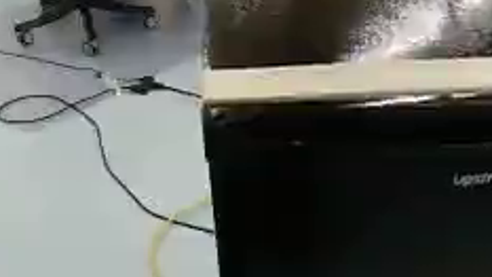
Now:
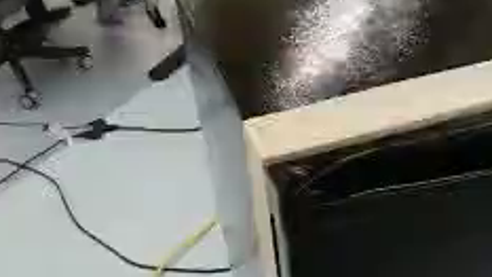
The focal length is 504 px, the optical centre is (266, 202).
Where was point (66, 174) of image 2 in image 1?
[107, 120]
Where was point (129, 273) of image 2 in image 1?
[142, 219]
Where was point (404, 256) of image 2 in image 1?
[314, 206]
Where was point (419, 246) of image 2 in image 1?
[327, 199]
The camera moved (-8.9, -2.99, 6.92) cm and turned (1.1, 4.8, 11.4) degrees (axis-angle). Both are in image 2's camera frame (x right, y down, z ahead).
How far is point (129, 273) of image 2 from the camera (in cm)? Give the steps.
Same point in image 1: (142, 219)
Lens distortion: small
With the camera's turn undone = (142, 219) rotated by (-1.1, -4.8, -11.4) degrees = (103, 258)
Parallax in x = 103 - 129 = -26 px
Pixels from centre = 103 - 266 = -163 px
Depth = (focal length * move right - pixels from centre * move ahead) / parallax = (504 * (-8.9) - (-163) * 6.92) / (-26) = (-4485.6 - (-1127.96)) / (-26) = -3357.64 / (-26) = 129.1 cm
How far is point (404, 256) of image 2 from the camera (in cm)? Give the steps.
Same point in image 1: (314, 206)
Lens distortion: small
With the camera's turn undone = (314, 206) rotated by (-1.1, -4.8, -11.4) degrees = (273, 210)
Parallax in x = 273 - 404 = -131 px
Pixels from centre = 273 - 266 = 7 px
Depth = (focal length * move right - pixels from centre * move ahead) / parallax = (504 * (-8.9) - 7 * 6.92) / (-131) = (-4485.6 - 48.44) / (-131) = -4534.04 / (-131) = 34.6 cm
